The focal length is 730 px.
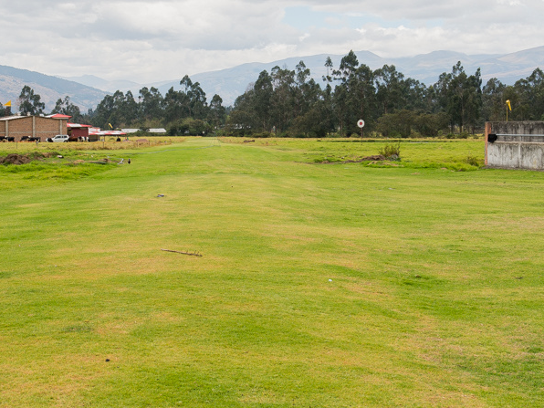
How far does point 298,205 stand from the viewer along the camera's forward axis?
20547 mm

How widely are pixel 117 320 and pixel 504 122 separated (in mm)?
35348

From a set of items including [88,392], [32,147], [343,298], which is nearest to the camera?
[88,392]

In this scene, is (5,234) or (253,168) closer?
(5,234)

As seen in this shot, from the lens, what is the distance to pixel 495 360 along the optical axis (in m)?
7.55

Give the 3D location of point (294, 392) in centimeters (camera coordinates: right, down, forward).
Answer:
(18, 159, 618)

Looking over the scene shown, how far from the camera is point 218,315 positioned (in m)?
8.49

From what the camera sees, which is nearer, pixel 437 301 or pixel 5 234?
pixel 437 301

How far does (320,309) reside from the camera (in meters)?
9.10

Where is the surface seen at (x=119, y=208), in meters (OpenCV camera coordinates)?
(-4.09, 0.12, 19.12)

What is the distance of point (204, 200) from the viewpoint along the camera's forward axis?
66.5 ft

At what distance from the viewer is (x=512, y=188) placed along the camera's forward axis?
2777 cm

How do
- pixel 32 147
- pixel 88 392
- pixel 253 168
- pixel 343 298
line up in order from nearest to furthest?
pixel 88 392
pixel 343 298
pixel 253 168
pixel 32 147

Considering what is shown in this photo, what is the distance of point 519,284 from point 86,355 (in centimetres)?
682

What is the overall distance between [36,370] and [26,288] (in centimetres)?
359

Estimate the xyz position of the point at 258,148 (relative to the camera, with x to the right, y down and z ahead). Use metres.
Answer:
(-1.24, -5.03, 65.89)

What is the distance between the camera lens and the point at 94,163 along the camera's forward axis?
147 ft

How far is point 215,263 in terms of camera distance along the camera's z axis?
1150 centimetres

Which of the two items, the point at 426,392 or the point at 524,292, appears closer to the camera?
the point at 426,392

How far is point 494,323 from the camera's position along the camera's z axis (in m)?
8.97

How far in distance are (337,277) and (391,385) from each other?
4.62 metres

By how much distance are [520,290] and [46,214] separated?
12.6 meters

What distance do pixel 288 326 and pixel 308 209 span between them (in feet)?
38.8
